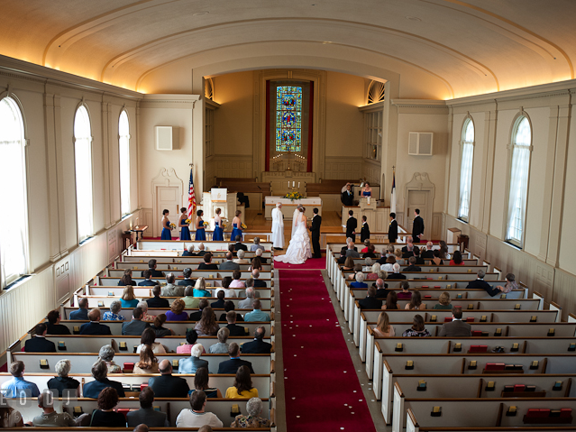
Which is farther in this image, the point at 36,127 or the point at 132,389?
the point at 36,127

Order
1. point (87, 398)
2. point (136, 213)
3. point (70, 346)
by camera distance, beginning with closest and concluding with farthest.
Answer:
point (87, 398) → point (70, 346) → point (136, 213)

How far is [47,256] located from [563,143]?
11555mm

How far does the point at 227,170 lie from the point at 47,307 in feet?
54.3

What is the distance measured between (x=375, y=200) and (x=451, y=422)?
13.9 m

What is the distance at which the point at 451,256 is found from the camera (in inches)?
562

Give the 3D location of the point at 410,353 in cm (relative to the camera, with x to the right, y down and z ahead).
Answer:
(171, 192, 729)

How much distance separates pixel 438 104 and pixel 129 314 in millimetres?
14856

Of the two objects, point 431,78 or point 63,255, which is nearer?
point 63,255

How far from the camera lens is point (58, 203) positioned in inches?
459

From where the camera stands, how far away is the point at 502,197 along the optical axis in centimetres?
1490

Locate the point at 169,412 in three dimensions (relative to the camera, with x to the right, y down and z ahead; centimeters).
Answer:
(-130, 216, 578)

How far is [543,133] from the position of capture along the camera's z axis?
12.7 meters

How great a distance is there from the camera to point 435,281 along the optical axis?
10854 mm

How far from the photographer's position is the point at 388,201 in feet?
66.7

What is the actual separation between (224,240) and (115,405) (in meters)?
10.6

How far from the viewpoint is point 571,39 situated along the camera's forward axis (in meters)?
10.3

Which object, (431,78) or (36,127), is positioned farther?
(431,78)

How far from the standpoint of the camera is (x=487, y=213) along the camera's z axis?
52.2 ft

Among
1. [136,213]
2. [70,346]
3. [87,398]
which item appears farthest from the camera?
[136,213]

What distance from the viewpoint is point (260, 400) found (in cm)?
553

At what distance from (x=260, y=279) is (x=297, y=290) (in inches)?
108

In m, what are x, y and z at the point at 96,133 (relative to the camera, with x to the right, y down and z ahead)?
(-5.26, -2.25, 14.41)
